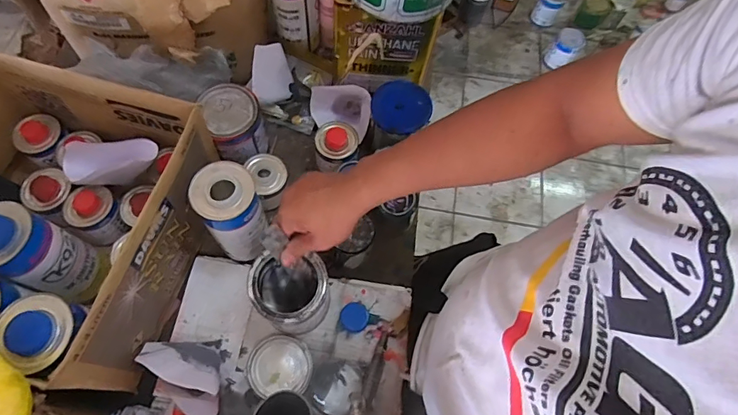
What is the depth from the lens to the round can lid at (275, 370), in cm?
66.4
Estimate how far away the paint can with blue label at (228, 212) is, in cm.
64.7
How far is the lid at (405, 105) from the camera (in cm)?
73.9
